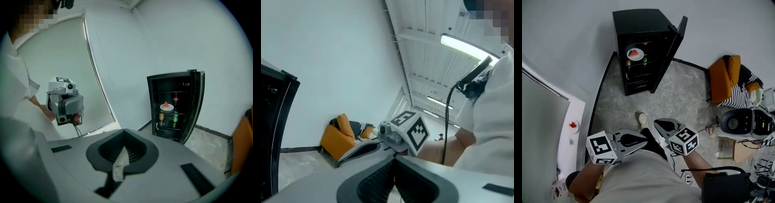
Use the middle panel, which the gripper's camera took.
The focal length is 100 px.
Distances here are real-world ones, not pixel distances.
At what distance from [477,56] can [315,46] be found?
233.7 cm

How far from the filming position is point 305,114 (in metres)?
1.143

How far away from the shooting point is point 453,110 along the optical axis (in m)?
4.258

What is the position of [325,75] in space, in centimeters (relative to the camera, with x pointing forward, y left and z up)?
(124.5, 83.6, 35.5)

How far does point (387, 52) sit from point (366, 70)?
29.87 inches

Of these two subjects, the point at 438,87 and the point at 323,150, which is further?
the point at 438,87

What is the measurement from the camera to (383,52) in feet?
6.997

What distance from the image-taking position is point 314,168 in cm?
107.5

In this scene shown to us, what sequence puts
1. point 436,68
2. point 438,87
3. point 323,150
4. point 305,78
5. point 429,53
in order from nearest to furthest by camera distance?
point 305,78 < point 323,150 < point 429,53 < point 436,68 < point 438,87

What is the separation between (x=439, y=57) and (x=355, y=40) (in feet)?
6.758

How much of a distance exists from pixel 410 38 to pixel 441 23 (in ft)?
2.464

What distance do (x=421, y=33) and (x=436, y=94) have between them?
3.065m

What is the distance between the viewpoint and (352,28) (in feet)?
4.149

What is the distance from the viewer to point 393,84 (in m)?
3.242

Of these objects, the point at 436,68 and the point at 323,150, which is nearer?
the point at 323,150

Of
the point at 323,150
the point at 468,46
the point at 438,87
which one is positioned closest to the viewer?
the point at 468,46

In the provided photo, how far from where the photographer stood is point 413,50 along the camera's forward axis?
2609 mm

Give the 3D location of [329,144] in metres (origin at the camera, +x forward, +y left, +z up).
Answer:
(1.458, 0.971, -0.684)

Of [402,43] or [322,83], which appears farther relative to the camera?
[402,43]

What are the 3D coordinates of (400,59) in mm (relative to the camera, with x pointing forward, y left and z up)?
(2996, -400, 1311)

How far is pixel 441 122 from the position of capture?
507.3cm

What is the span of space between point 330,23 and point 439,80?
3.437 meters

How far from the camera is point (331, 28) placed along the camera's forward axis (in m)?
1.026
